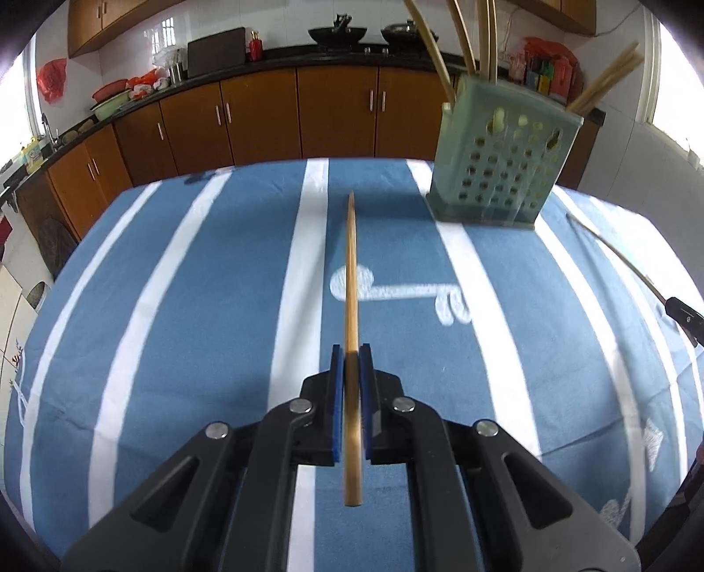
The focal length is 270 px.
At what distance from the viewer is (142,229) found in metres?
0.241

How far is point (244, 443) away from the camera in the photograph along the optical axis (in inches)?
2.63

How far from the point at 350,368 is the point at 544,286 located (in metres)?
0.195

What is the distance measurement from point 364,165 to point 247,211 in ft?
0.527

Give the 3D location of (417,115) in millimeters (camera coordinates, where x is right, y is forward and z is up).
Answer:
(330, 1116, 849)

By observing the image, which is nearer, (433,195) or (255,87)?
(433,195)

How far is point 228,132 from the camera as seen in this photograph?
3.635 feet

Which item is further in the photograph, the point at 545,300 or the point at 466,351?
the point at 545,300

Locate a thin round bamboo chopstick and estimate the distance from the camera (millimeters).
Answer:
[352,281], 166 millimeters

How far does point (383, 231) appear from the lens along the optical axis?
0.234m

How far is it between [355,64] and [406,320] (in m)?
1.260

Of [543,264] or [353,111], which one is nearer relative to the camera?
[543,264]

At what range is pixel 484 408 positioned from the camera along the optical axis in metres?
0.133

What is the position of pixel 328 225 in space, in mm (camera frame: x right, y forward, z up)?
(-20, 238, 55)

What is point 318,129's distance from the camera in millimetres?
1163

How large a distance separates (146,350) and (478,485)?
0.671ft

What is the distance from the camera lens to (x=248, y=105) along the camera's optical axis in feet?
3.336

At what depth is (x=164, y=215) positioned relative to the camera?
10.09 inches
